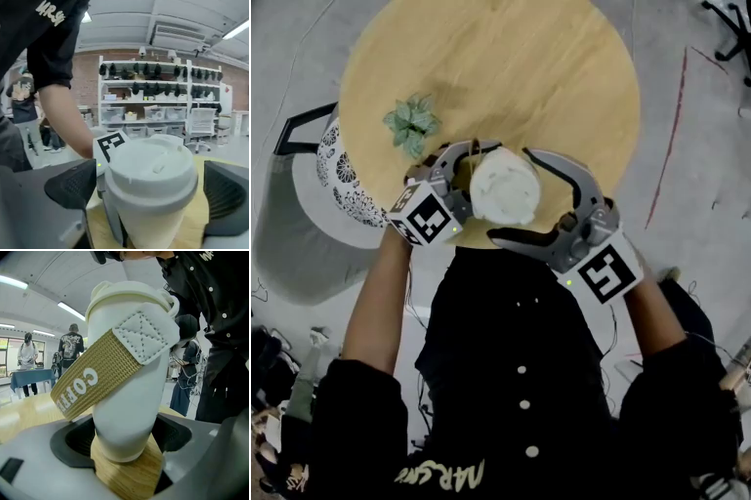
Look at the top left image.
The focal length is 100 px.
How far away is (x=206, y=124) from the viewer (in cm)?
157.9

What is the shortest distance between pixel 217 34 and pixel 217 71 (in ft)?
3.430

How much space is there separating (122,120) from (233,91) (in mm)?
4110

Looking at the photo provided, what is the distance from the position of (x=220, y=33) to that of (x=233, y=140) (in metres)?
2.950

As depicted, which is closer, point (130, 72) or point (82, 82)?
point (130, 72)

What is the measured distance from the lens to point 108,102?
2.224 metres

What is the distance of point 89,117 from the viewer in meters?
2.718

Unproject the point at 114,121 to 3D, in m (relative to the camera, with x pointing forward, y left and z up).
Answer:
(2.213, 0.208, 0.062)

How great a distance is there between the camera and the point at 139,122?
7.042 ft

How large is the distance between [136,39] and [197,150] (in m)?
3.393

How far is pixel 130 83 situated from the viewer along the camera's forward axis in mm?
2136

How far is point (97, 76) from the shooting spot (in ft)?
9.026

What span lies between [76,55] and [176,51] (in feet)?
9.909

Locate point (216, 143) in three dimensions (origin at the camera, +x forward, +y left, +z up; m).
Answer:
(1.911, -2.267, -0.552)

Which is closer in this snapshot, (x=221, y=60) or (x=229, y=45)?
(x=229, y=45)

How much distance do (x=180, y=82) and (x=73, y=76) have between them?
2.978 metres

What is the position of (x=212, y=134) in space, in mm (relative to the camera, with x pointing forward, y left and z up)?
(1502, -1661, -242)

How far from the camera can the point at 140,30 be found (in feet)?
6.591

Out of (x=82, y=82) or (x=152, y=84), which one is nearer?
(x=152, y=84)

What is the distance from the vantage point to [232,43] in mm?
1311

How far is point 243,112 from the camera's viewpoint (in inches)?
75.42
